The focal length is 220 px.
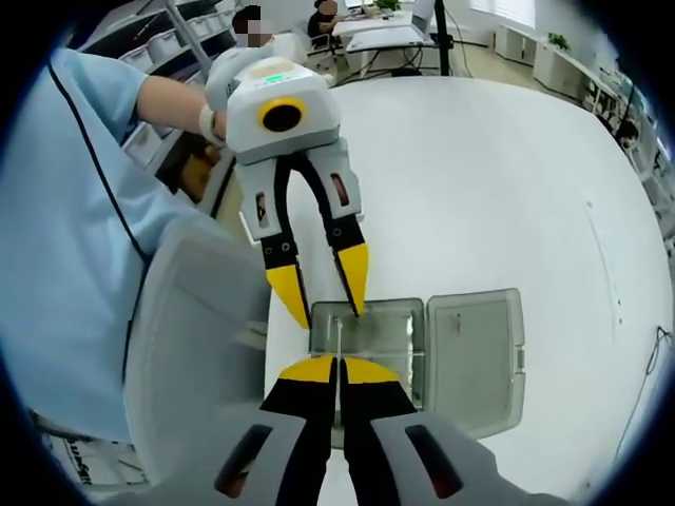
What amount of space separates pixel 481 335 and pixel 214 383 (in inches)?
13.48

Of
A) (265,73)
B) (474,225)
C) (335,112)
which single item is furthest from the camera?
(474,225)

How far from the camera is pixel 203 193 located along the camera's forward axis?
4.790ft

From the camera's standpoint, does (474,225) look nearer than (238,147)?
No

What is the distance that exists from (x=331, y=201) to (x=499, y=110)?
1.759 feet

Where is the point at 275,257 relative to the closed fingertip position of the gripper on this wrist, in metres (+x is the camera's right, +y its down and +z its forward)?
(-0.047, -0.062, 0.022)

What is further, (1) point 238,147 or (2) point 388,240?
(2) point 388,240

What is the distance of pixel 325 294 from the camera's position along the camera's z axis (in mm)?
280

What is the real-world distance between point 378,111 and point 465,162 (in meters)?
0.23

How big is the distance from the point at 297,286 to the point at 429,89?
591 mm

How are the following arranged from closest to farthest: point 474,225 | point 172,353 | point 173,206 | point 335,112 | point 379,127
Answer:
point 335,112, point 172,353, point 173,206, point 474,225, point 379,127

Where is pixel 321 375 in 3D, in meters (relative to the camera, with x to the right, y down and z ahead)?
(-0.007, 0.050, 0.084)

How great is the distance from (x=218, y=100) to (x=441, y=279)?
0.28 meters

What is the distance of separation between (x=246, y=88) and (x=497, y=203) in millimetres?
336

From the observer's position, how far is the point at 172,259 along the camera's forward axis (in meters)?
0.21

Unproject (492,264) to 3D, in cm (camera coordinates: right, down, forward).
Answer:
(19.6, 0.8, 23.6)

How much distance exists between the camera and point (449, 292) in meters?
0.24

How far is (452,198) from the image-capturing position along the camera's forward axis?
28.6cm

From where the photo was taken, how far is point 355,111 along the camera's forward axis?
0.43 m

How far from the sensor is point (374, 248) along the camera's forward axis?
0.944 ft

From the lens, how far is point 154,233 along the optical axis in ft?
0.64

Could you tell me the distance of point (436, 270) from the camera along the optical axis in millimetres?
255

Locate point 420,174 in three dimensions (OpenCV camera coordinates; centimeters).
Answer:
(12.8, -13.1, 31.6)

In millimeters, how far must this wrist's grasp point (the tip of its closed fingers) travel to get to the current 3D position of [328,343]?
135

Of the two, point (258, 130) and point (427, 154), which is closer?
point (258, 130)

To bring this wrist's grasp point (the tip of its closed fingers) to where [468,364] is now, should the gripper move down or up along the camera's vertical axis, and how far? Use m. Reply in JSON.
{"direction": "down", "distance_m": 0.048}

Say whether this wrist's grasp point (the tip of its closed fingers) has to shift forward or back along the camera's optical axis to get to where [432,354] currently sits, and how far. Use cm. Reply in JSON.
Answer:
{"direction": "forward", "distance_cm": 6.8}
